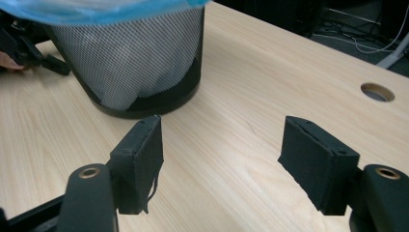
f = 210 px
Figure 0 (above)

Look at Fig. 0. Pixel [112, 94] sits 28 centimetres from the camera.
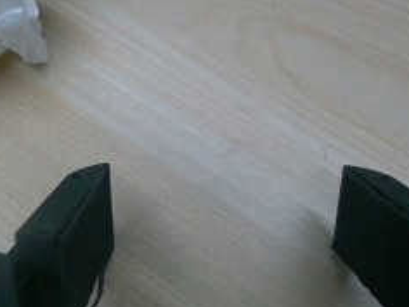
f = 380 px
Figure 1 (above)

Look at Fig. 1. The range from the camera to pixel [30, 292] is 6 centimetres.
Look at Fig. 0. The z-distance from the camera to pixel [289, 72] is 39 centimetres.
